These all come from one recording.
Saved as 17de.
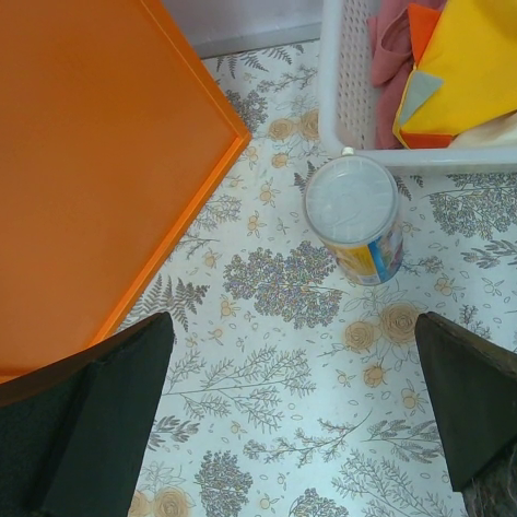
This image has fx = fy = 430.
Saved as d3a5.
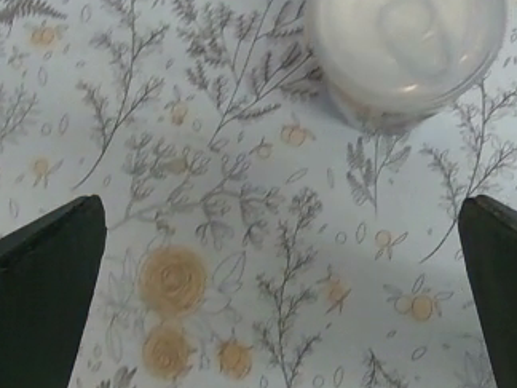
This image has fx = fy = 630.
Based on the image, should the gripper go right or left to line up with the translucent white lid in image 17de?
right

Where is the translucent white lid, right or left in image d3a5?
right

